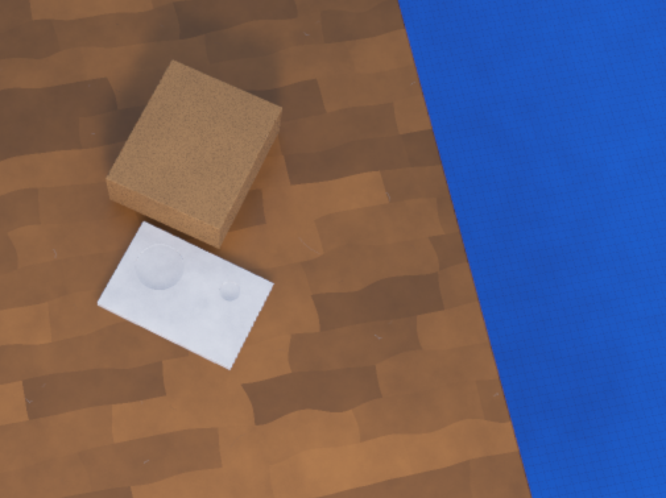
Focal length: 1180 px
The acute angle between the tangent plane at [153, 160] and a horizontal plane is 0°.
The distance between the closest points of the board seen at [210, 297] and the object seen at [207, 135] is 0.009 m.
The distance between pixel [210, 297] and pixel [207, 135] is 0.165 m.
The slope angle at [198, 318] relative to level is 0°.
